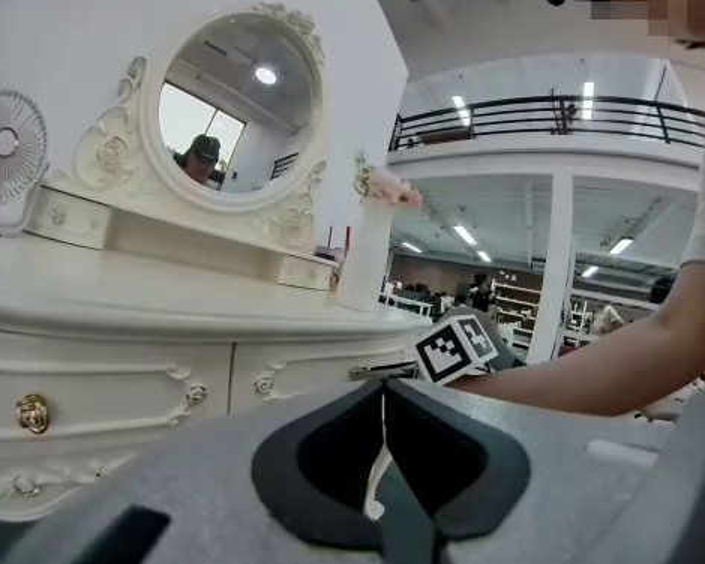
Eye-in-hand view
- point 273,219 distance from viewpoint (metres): 0.6
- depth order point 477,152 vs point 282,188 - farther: point 477,152
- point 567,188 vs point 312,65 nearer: point 312,65
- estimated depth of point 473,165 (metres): 2.5
